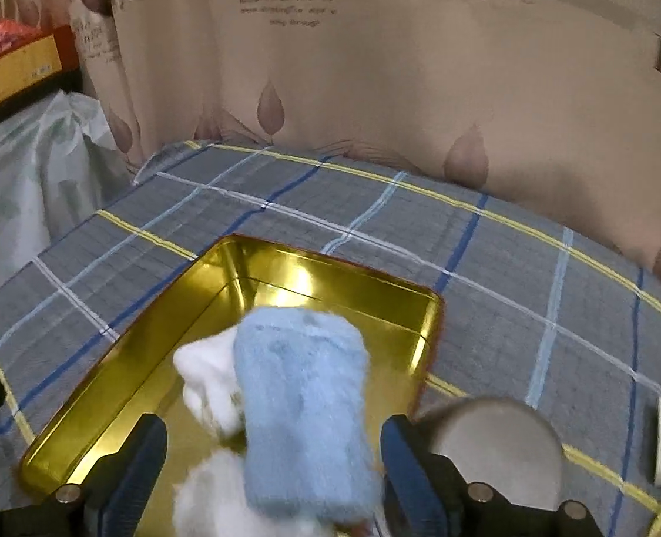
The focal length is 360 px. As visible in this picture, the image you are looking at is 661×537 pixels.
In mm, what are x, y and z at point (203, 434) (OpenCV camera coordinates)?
(-79, 104, 201)

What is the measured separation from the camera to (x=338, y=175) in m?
0.446

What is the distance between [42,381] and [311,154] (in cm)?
42.7

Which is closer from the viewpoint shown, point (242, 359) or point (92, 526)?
point (92, 526)

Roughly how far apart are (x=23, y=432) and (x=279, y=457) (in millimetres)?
228

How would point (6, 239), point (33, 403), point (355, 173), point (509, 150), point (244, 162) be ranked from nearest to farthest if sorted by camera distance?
point (33, 403) < point (509, 150) < point (355, 173) < point (244, 162) < point (6, 239)

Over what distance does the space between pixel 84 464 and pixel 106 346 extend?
106 mm

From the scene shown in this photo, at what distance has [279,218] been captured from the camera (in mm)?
378

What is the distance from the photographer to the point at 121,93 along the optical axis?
474mm

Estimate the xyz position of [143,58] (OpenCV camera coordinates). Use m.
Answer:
(-0.267, -0.341, 0.439)

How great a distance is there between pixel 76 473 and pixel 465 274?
34.9 centimetres

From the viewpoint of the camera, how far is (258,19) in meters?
0.399

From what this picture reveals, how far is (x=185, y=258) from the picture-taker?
1.097 ft

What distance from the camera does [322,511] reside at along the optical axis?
118 mm

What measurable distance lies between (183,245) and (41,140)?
606mm

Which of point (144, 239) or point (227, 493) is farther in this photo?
point (144, 239)

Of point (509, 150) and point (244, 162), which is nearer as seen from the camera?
point (509, 150)

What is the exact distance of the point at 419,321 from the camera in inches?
9.84

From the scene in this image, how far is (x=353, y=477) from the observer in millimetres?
120

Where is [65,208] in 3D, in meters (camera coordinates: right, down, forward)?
(-0.609, -0.167, 0.681)

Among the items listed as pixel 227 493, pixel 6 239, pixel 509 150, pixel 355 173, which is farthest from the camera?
pixel 6 239

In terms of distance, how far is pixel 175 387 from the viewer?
0.740ft

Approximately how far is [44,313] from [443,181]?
0.464 meters
